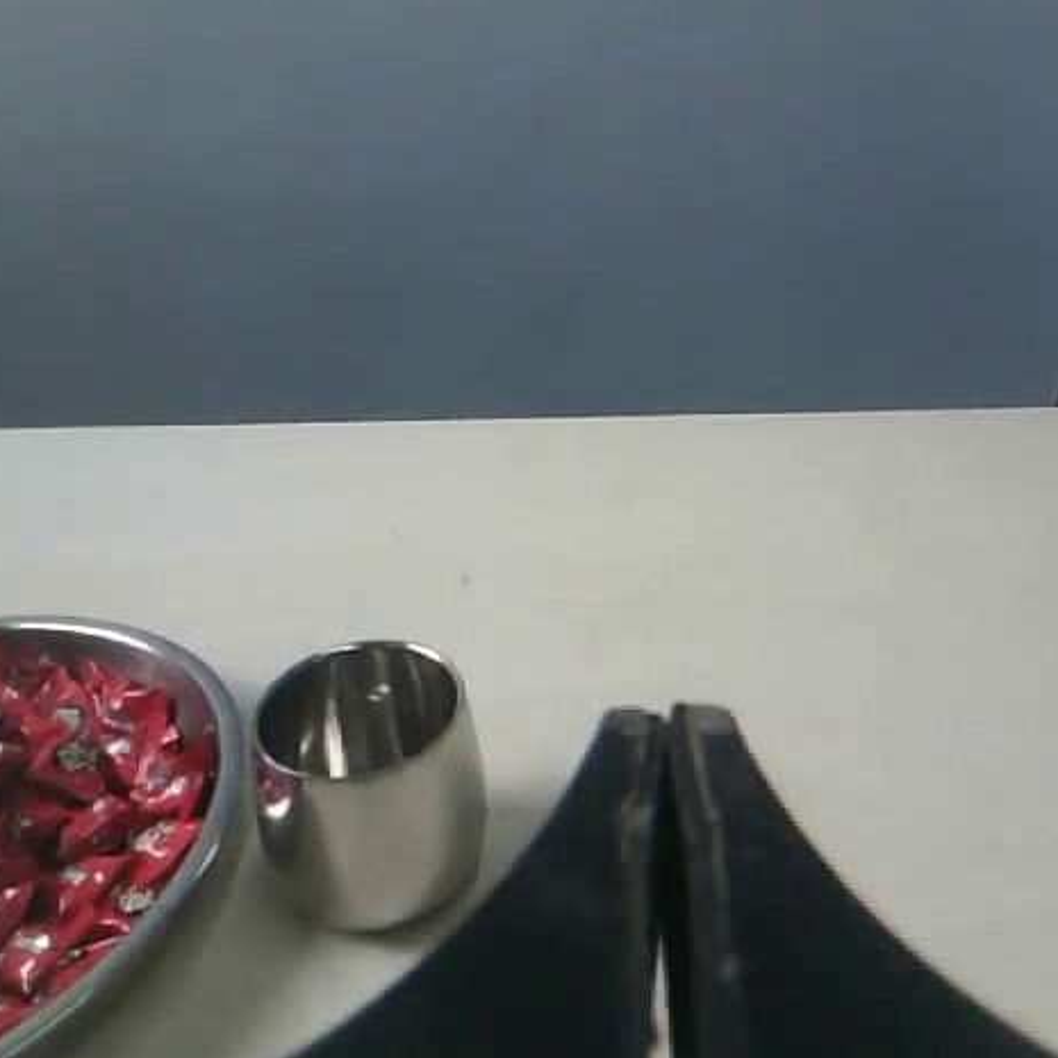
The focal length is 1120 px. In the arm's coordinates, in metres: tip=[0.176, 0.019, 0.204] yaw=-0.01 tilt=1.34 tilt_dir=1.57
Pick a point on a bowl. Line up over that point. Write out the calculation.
Bowl: pixel (137, 654)
Spot straight below the gripper: below the picture
Error right in the picture ≈ -0.214 m
Error up in the picture ≈ 0.258 m
Picture right, in the arm's axes = (cos(yaw), sin(yaw)) = (cos(-0.01), sin(-0.01)) = (1.000, -0.010)
Picture up, in the arm's axes = (-sin(yaw), cos(yaw)) = (0.010, 1.000)
Move = error right × picture right + error up × picture up = -0.214 × (1.000, -0.010) + 0.258 × (0.010, 1.000) = (-0.211, 0.260) m
New position = tip + move = (0.176, 0.019) + (-0.211, 0.260) = (-0.035, 0.279) m
Distance to move = √((-0.211)² + 0.260²) = 0.335 m
Lined up already (within 0.02 m)? 0.335 ≥ 0.02, so no
